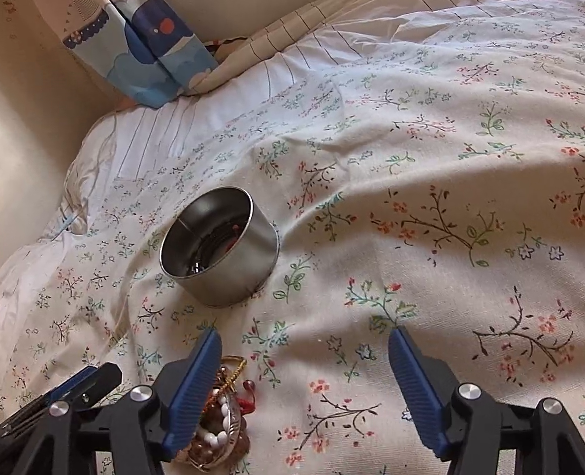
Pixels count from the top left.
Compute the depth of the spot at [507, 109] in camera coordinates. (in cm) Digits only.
18.4
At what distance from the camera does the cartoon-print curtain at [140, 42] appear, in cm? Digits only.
72.7
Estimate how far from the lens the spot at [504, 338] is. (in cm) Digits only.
11.3
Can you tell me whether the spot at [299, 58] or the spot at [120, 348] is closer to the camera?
spot at [120, 348]
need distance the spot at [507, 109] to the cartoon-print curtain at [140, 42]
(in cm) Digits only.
99.9
